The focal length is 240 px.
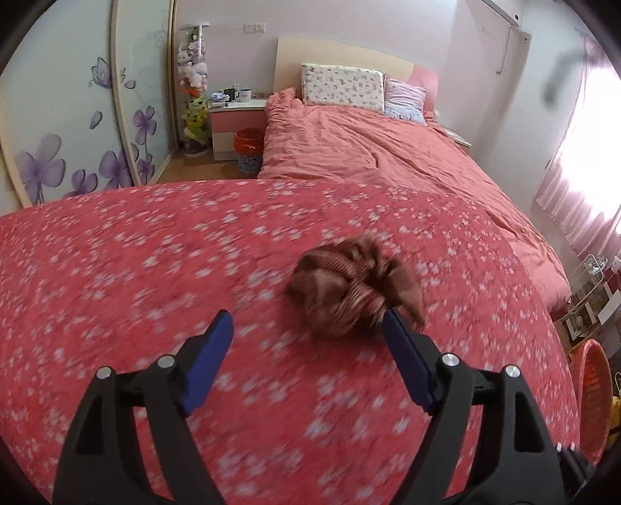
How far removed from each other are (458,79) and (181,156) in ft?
8.973

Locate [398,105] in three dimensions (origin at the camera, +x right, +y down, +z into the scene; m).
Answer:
(0.717, -1.202, 1.561)

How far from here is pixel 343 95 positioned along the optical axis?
145.2 cm

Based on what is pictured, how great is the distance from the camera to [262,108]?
1401 mm

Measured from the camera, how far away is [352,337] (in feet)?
0.501

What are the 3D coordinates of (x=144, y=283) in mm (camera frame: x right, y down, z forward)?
(-129, 23, 154)

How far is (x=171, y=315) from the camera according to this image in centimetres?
14.2

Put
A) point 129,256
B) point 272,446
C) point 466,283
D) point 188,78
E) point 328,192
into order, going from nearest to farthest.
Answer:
1. point 272,446
2. point 129,256
3. point 466,283
4. point 328,192
5. point 188,78

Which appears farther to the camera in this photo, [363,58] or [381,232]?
[363,58]

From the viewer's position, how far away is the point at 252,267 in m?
0.181

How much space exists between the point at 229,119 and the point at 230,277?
166.4cm

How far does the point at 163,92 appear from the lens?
4.110 feet

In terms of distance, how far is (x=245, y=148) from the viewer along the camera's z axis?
4.692 ft

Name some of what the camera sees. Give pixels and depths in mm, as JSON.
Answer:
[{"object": "small bin", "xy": [248, 150], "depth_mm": 1431}, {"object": "red flowered blanket", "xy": [155, 272], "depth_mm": 162}, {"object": "nightstand", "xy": [233, 117], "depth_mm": 1418}, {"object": "brown checked scrunchie", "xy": [355, 286], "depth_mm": 142}, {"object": "pink duvet", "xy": [369, 148], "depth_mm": 1039}]

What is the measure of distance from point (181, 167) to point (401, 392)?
1963 millimetres

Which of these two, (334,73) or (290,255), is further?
(334,73)

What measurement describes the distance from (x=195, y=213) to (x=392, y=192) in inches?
9.25

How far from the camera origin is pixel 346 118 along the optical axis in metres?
1.324
